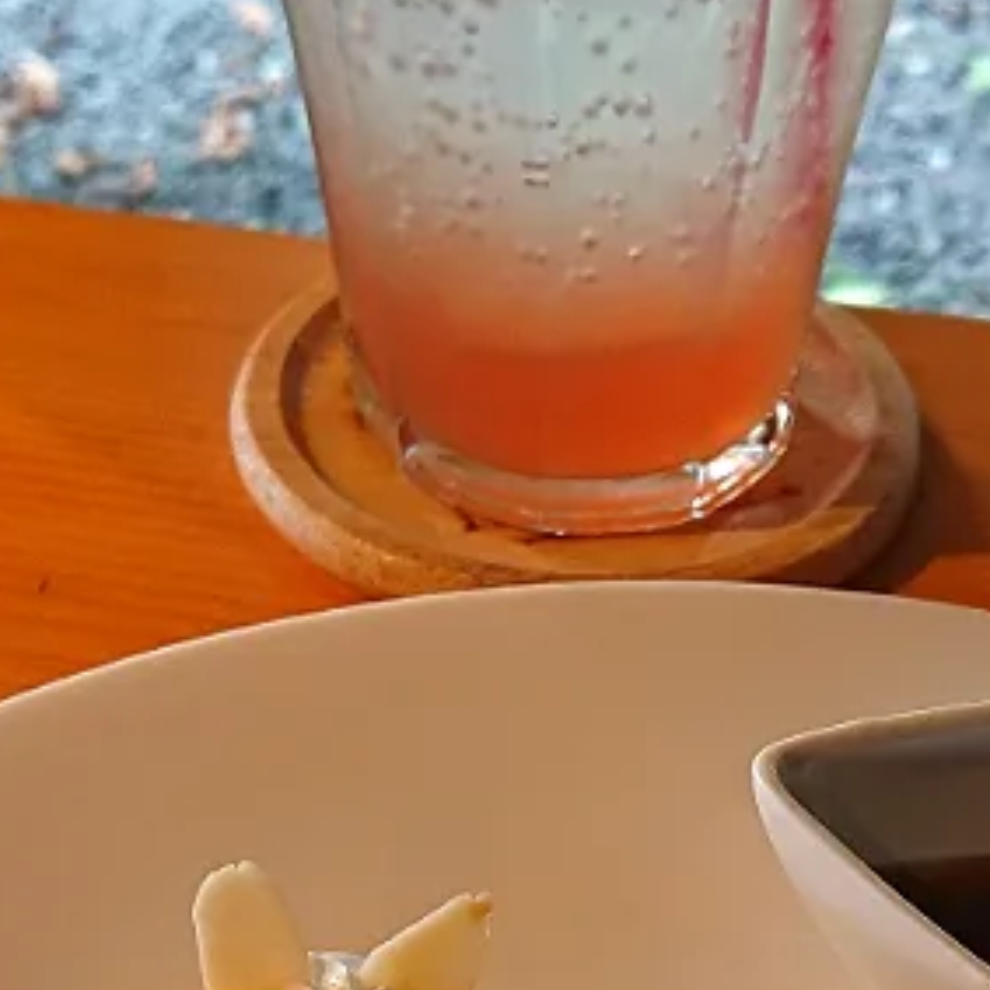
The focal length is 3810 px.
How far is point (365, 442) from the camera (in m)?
0.487
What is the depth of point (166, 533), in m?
0.478
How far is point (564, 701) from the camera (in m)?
0.433
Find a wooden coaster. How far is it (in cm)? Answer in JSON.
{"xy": [442, 543], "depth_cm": 46.9}
